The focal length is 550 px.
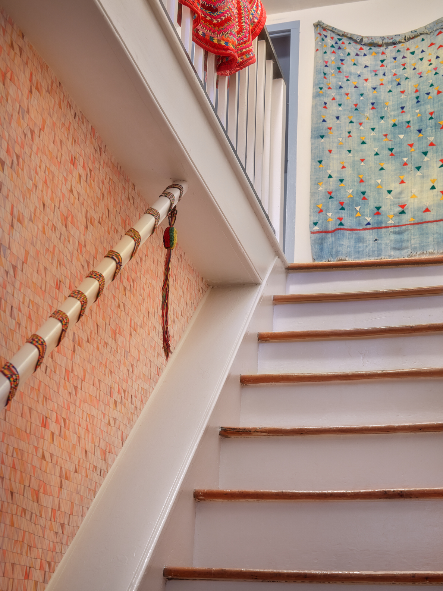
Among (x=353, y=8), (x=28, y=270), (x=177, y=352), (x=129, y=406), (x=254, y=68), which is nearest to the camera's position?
(x=28, y=270)

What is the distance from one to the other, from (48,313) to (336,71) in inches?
102

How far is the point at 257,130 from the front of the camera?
6.68ft

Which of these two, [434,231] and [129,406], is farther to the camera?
[434,231]

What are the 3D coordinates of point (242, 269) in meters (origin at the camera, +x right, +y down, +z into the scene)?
(0.07, -0.08, 1.76)

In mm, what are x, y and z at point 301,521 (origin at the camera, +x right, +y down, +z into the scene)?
(177, 500, 1222)

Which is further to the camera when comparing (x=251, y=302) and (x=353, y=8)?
(x=353, y=8)

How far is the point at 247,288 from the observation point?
1843 mm

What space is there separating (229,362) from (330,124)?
1914 millimetres

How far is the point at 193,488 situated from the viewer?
1272 millimetres

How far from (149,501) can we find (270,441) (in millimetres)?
400

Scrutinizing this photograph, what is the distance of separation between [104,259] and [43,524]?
0.47 meters

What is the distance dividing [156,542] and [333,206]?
2.13 meters

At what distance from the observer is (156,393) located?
1.45 meters

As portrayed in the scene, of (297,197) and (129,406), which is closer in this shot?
(129,406)

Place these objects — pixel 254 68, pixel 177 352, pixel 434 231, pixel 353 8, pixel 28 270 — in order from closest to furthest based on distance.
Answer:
pixel 28 270 < pixel 177 352 < pixel 254 68 < pixel 434 231 < pixel 353 8

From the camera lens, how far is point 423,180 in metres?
2.73

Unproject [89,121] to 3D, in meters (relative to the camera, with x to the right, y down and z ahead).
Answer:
(-0.28, -0.37, 1.17)

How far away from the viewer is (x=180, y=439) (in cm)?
129

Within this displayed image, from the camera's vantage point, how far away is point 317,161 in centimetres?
296

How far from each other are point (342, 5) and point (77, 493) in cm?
319

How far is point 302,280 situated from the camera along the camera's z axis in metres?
2.27

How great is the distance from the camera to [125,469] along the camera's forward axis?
47.9 inches
